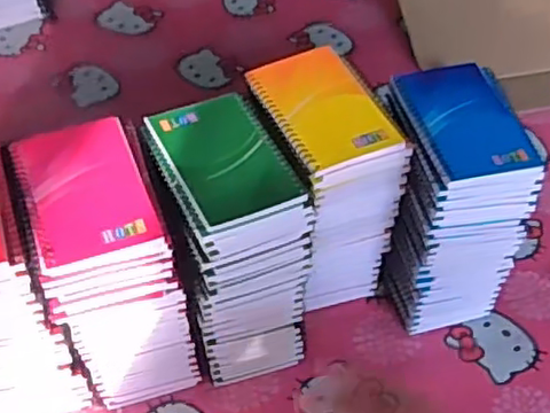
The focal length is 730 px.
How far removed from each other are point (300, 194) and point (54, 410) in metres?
0.31

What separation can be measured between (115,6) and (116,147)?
592 millimetres

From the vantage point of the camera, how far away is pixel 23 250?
0.52m

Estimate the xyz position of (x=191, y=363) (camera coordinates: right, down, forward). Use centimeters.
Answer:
(-7.4, 14.2, 65.4)

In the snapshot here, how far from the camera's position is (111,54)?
103.8cm

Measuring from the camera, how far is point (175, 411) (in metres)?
0.66

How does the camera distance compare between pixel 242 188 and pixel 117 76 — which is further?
pixel 117 76

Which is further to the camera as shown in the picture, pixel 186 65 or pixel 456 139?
pixel 186 65

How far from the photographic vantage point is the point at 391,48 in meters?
1.03

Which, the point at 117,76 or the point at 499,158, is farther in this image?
the point at 117,76

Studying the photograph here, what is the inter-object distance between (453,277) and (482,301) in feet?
0.23

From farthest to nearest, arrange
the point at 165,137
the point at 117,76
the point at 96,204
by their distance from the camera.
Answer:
the point at 117,76
the point at 165,137
the point at 96,204

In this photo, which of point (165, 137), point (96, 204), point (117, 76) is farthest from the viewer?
point (117, 76)

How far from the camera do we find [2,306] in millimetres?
539

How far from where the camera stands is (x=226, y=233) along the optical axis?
0.54 m

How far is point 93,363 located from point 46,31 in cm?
61.4

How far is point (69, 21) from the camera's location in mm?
1082

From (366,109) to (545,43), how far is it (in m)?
0.54

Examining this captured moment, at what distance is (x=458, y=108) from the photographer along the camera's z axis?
594 millimetres

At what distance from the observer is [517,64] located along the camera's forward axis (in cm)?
99.8

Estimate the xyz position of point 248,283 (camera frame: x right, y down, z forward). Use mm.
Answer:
(-21, 63, 586)

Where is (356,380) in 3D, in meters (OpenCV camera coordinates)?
(0.078, 0.165, 0.673)

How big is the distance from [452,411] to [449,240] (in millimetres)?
174
